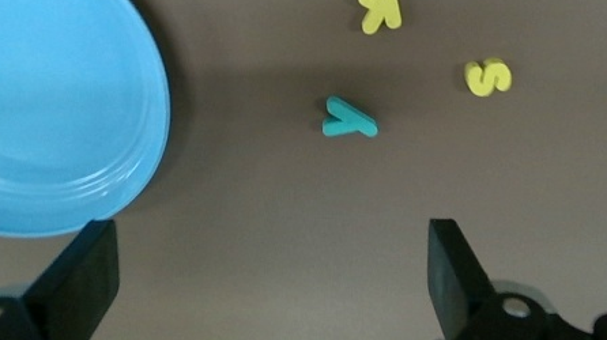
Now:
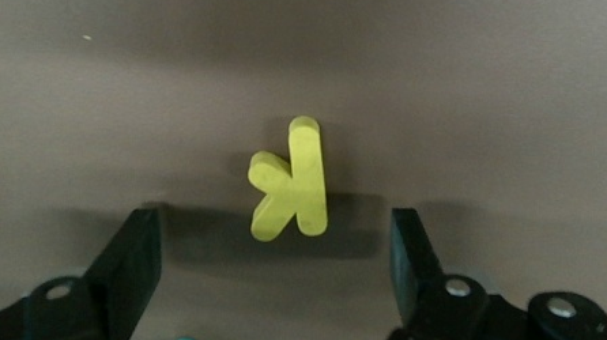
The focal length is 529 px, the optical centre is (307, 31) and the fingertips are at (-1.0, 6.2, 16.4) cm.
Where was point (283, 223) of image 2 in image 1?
[378, 23]
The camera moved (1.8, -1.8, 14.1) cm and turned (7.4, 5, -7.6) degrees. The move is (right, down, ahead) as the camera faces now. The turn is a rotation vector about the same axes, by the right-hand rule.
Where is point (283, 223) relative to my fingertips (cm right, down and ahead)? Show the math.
Match in image 1: (378, 23)
Lens distortion: small
Corrected for the turn = (378, 23) rotated by (-7.4, -5, 7.6) degrees = (328, 98)
Parallax in y = 98 - 223 = -125 px
Pixels from centre = 98 - 31 = 67 px
Depth = (focal length * move down - pixels from centre * move ahead) / parallax = (529 * (-1.8) - 67 * 14.1) / (-125) = (-952.2 - 944.7) / (-125) = -1896.9 / (-125) = 15.2 cm
Right of the camera = (x - centre x) * depth / focal length = (283 - 307) * 15.2 / 529 = -0.7 cm
Down from the camera = (y - centre y) * depth / focal length = (223 - 31) * 15.2 / 529 = 5.5 cm
From the fingertips = (right, down, depth) - fingertips = (-0.7, 5.5, 15.2) - (-1.0, 6.2, 16.4) = (0.3, -0.7, -1.2) cm
Is that point where the fingertips would close? yes
